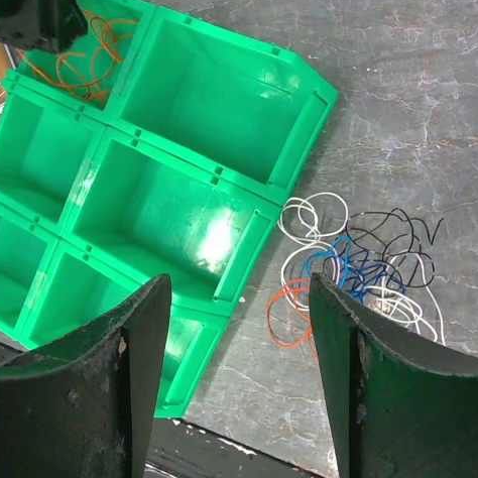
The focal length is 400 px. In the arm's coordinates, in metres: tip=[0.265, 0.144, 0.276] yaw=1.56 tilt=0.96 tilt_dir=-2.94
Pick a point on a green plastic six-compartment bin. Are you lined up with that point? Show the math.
Green plastic six-compartment bin: pixel (148, 201)
Going straight down, the gripper lands at: (312, 265)
Offset right in the picture ~ -0.183 m
Offset up in the picture ~ 0.073 m
Picture right, in the arm's axes = (cos(yaw), sin(yaw)) = (cos(1.56), sin(1.56)) = (0.011, 1.000)
Picture up, in the arm's axes = (-sin(yaw), cos(yaw)) = (-1.000, 0.011)
Move = offset right * picture right + offset up * picture up = -0.183 * (0.011, 1.000) + 0.073 * (-1.000, 0.011) = (-0.075, -0.182) m
New position = tip + move = (0.265, 0.144) + (-0.075, -0.182) = (0.190, -0.038) m
Length of the move = sqrt((-0.075)**2 + (-0.182)**2) = 0.197 m
Lined up (within 0.02 m)? 0.197 >= 0.02, so no
